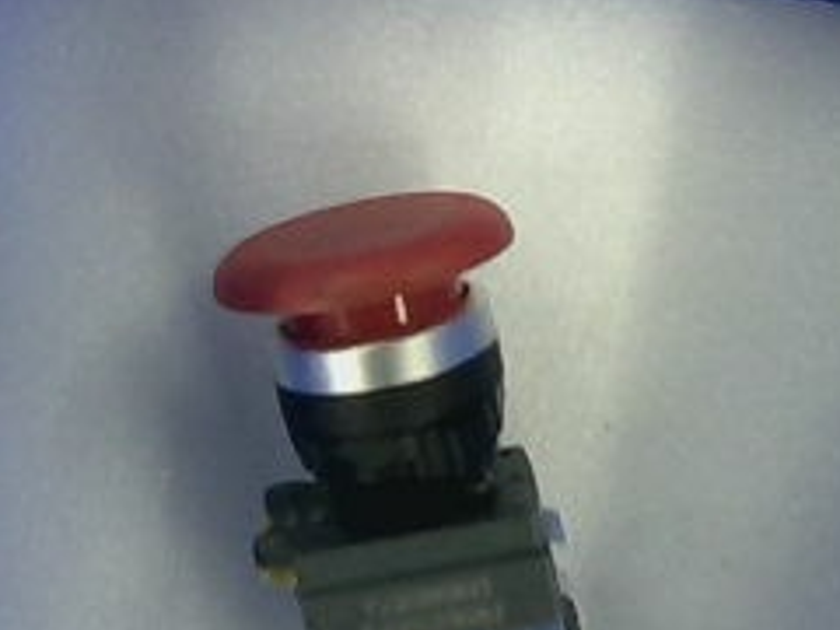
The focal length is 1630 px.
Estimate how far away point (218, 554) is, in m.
0.235
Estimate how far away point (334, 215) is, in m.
0.222
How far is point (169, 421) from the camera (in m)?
0.231
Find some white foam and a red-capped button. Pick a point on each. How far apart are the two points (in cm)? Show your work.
White foam: at (834, 285), depth ≈ 23.4 cm
Red-capped button: at (358, 271), depth ≈ 19.7 cm
Gap in the image plane ≈ 6.6 cm
Depth gap = 23.4 - 19.7 = 3.7 cm
Distance = √(gap in the image plane² + depth gap²) = √(6.6² + 3.7²) = 7.6 cm
